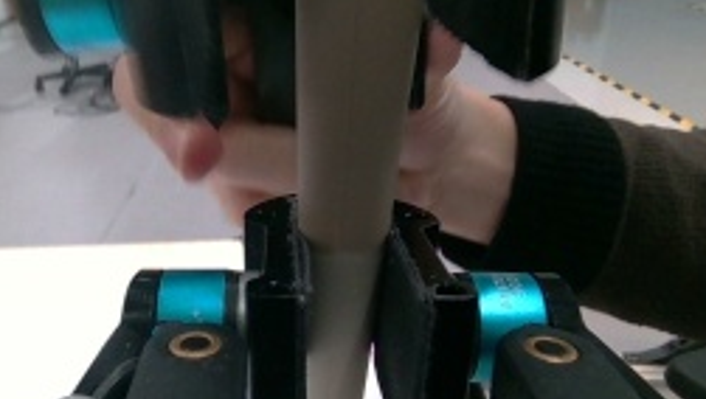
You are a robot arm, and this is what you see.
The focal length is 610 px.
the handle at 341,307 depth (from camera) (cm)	10.4
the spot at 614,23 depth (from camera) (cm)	460.4
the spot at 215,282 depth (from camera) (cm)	8.5
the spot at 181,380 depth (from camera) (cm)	6.3
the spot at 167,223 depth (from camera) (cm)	197.5
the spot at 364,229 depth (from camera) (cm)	9.4
